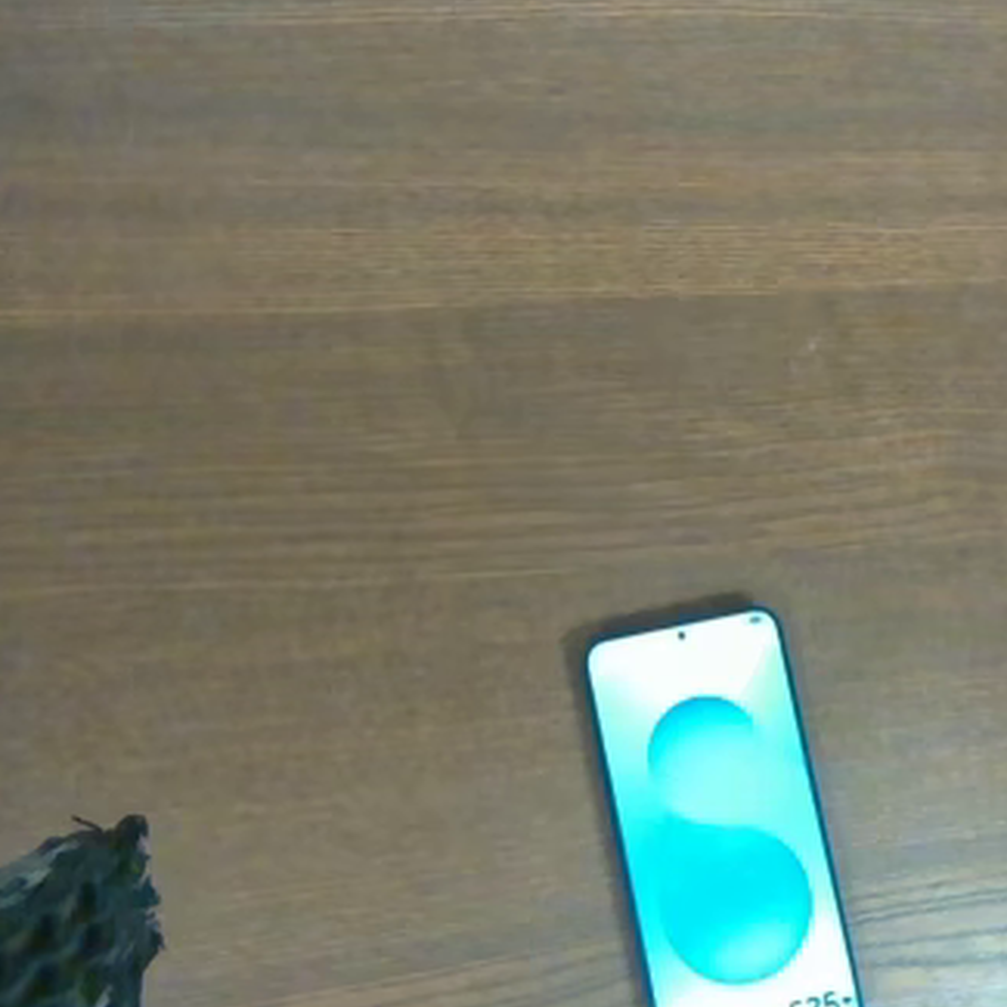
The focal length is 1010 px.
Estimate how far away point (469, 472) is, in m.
0.378
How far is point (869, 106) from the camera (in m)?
0.428
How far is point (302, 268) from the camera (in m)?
0.380
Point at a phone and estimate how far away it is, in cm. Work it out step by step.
Location: (742, 927)
Edges: (625, 862), (823, 823)
Size in the image = sqrt((823 - 625)^2 + (862 - 823)^2) = 202 px
Physical size: about 7.4 cm
Distance = focal length * physical size / size in the image = 1010 * 7.4 / 202 = 37.0 cm
